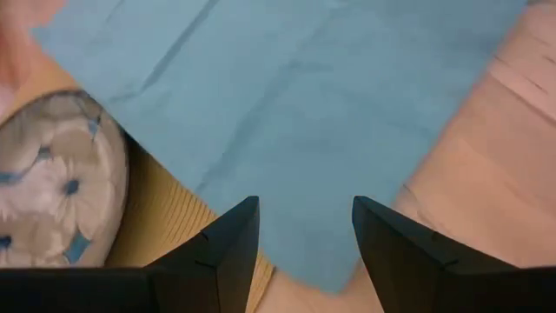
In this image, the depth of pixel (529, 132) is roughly 0.162 meters.
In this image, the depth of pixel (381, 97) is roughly 0.195 meters.
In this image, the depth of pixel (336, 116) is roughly 0.201 meters.
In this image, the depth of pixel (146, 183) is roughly 0.236 meters.
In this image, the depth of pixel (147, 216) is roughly 0.226 meters.
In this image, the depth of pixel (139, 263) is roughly 0.216 meters.
